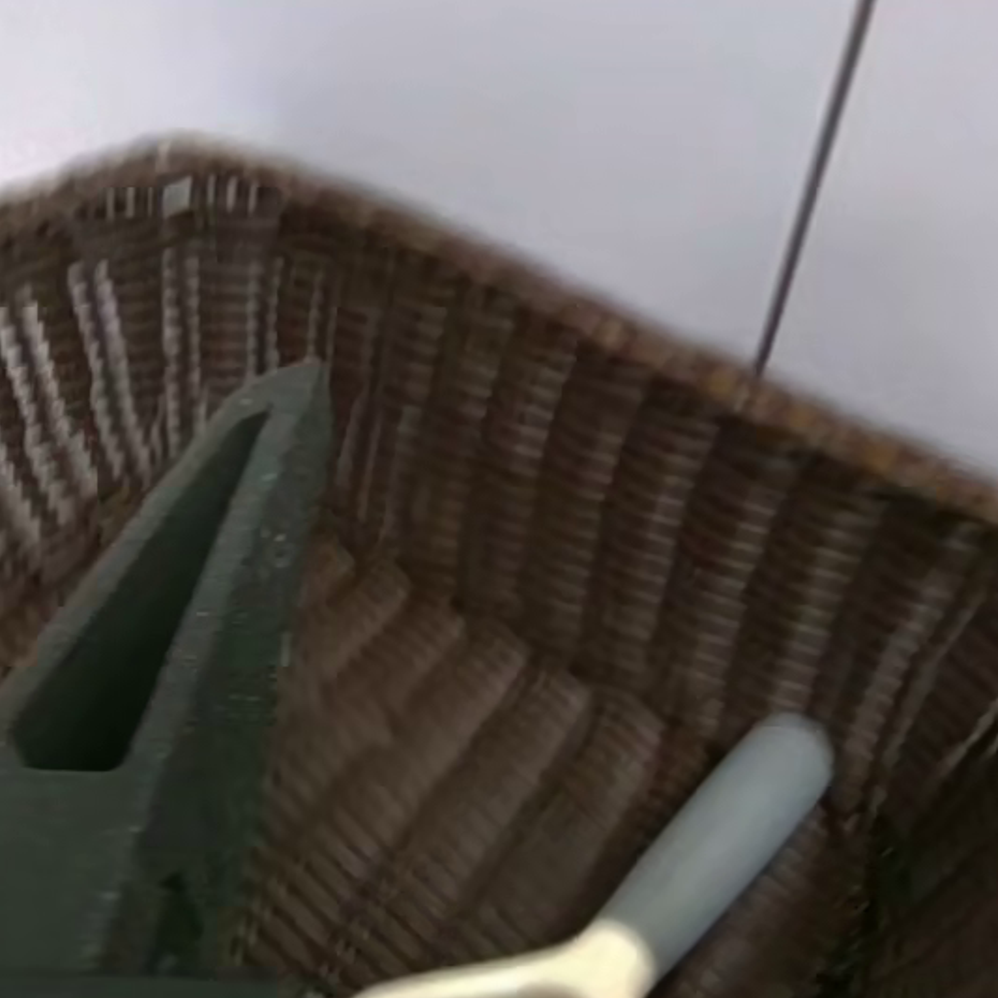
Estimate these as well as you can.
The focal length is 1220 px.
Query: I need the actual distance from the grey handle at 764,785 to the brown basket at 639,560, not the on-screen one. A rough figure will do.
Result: 7 centimeters
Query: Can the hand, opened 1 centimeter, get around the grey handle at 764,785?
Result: no
